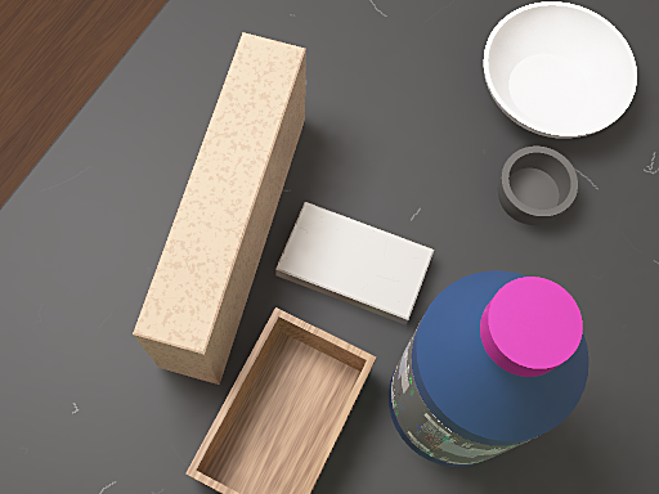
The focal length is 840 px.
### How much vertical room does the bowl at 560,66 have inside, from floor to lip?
~2.2 centimetres

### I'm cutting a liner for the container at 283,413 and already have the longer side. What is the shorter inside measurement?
~4.5 centimetres

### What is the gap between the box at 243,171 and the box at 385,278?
~1.0 centimetres

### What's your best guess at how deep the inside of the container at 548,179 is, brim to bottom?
~1.6 centimetres

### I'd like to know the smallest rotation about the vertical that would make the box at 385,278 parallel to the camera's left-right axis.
~21 deg

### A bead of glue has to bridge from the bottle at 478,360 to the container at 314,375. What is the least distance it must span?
~1.0 centimetres

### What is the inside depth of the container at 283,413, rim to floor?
~2.9 centimetres

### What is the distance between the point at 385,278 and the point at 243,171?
~9.4 centimetres

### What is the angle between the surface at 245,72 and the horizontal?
~0 deg

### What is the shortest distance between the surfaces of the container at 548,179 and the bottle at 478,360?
~6.6 centimetres

